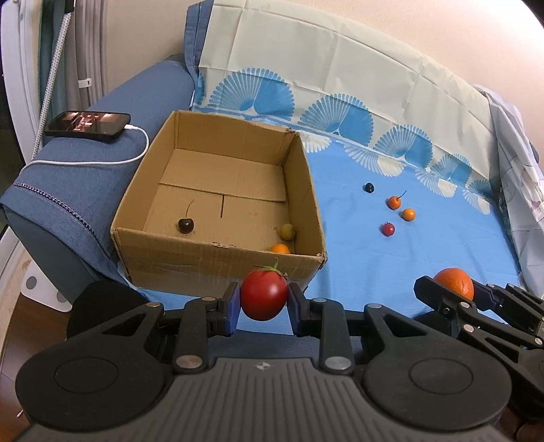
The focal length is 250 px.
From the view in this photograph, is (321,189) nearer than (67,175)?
No

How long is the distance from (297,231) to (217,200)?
0.163 m

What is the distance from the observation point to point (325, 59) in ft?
2.095

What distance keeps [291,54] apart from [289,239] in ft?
1.888

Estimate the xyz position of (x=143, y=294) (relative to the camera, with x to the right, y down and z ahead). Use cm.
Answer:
(-18.5, 10.2, 34.3)

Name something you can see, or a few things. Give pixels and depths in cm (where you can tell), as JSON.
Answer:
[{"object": "phone", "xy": [88, 121], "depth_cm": 32.3}, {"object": "small orange fruit", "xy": [279, 249]}, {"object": "open cardboard box", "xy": [218, 260], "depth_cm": 30.6}, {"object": "white charging cable", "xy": [102, 163]}, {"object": "dark cherry", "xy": [186, 225], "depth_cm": 39.6}, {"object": "red tomato", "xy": [264, 294], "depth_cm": 13.1}]

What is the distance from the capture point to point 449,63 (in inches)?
26.21

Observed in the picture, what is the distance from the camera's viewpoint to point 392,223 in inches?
23.53

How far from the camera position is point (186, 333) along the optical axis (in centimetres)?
7.3

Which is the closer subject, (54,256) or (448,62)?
(54,256)

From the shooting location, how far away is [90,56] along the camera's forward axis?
61.1 centimetres

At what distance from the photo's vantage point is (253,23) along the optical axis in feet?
1.868

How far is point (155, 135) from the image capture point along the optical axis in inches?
16.58

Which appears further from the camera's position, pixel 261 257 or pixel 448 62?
pixel 448 62

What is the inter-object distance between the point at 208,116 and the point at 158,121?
107mm

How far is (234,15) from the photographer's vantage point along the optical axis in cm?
54.9

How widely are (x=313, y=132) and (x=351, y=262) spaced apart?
490mm

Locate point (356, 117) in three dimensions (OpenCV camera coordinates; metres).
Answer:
(0.304, -0.367, 0.753)
